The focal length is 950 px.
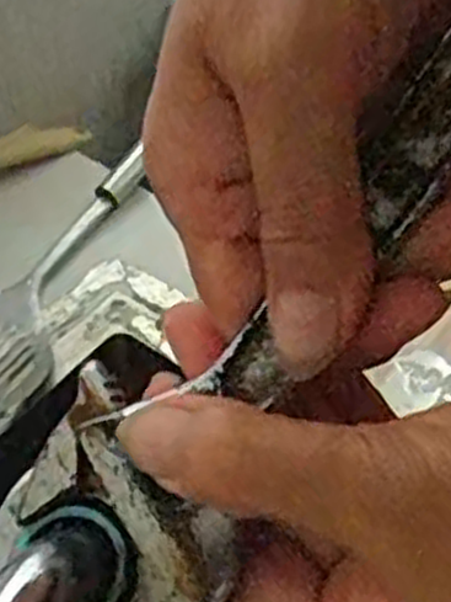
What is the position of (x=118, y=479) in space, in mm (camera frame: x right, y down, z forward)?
(-23, 39, 206)

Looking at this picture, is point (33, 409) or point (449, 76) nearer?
point (449, 76)

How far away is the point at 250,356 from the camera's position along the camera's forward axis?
0.208 m

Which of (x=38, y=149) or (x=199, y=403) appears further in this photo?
(x=38, y=149)

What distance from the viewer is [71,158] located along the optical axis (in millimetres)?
701

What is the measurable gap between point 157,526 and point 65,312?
0.408 meters

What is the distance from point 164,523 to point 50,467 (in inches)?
1.16

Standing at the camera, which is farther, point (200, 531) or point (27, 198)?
point (27, 198)

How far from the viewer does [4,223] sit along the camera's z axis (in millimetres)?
669

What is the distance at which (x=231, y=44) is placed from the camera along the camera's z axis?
0.598 feet

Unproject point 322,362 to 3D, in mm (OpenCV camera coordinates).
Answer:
(20, 13, 197)

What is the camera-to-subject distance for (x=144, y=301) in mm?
605

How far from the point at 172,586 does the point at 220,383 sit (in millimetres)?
45

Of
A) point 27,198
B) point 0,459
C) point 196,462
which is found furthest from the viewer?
point 27,198

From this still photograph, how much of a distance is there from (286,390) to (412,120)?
0.064 meters

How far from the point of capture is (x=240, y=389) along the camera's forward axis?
0.680ft

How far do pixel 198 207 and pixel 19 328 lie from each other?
406mm

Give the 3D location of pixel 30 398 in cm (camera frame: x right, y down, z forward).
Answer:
(-11.3, 5.6, 55.0)

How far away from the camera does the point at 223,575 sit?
19.9 cm

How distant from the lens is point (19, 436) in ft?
1.781

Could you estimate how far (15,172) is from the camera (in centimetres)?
68.3

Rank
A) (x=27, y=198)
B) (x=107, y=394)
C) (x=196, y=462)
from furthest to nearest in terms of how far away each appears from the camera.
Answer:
(x=27, y=198) → (x=107, y=394) → (x=196, y=462)

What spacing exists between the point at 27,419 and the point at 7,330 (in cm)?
6.6
